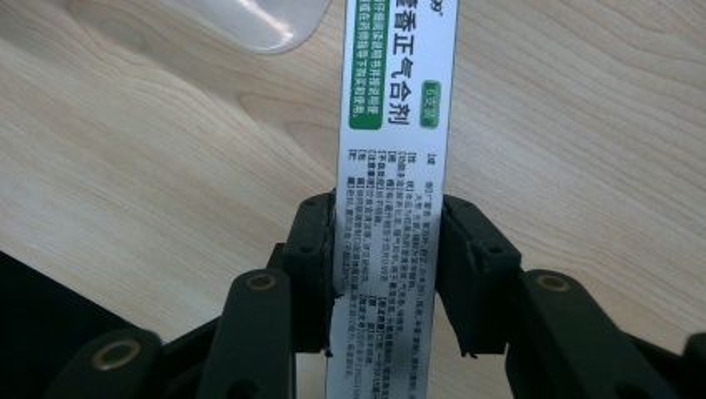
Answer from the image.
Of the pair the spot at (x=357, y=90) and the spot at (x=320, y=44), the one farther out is the spot at (x=320, y=44).
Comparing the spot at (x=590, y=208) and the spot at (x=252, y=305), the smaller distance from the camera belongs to the spot at (x=252, y=305).
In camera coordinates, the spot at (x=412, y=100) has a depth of 90 millimeters.
